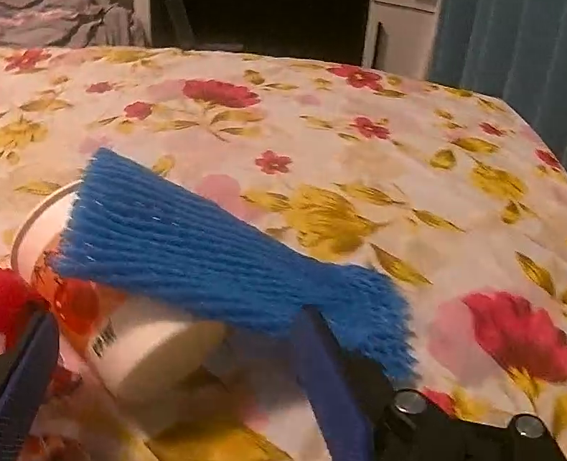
- Which one's nearer, the floral cloth at 390,184 or the white cup at 153,349?
= white cup
- Which one's nearer, the spot at 89,3 or the spot at 95,248?
= spot at 95,248
- Which one's nearer, the spot at 409,384 or the spot at 511,116?
= spot at 409,384
- Which one's nearer, the spot at 373,51 or the spot at 138,458?
= spot at 138,458
- Under 80 cm from the camera, the spot at 431,26? True or false?
= false
- How much is the distance from the floral cloth at 390,184 to the white cup at 153,349 (centimetres)? Number only.
= 23.9
